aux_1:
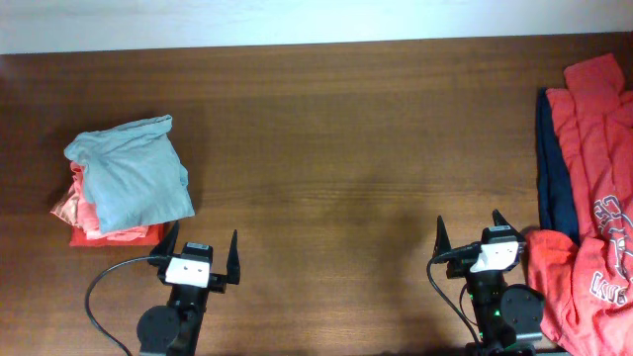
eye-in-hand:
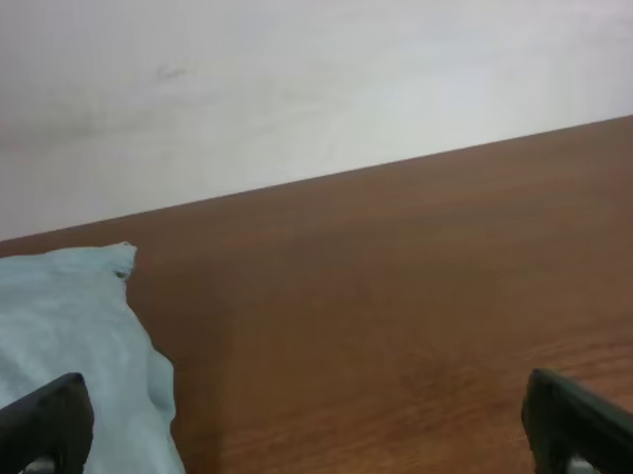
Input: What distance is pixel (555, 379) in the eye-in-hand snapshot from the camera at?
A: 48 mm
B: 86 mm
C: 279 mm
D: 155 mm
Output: B
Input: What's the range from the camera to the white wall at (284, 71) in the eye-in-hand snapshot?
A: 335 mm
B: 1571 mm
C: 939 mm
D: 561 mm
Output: D
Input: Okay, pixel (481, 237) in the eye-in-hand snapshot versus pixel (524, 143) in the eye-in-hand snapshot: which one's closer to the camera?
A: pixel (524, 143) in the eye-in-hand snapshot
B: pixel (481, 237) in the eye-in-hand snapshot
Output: B
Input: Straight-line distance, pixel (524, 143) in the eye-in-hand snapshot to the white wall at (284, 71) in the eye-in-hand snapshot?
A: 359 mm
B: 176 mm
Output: A
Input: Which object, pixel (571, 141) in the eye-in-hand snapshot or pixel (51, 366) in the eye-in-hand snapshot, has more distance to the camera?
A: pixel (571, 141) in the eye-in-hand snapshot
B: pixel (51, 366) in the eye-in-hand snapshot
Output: A
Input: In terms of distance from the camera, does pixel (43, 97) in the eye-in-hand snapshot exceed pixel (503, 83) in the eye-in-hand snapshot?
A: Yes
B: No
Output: B
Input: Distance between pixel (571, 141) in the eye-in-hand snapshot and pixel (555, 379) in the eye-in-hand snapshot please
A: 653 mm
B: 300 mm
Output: A
